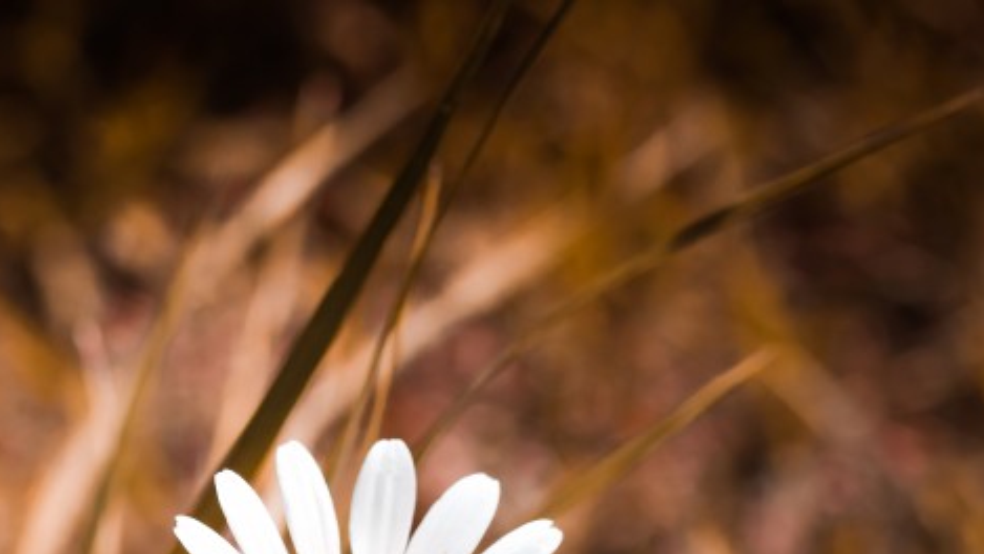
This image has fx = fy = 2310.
Checking: how far is the grass blade seen at (693, 238) from my camera right now? Report lengths in centimetres. Round it. Spell it out.
=> sixteen centimetres
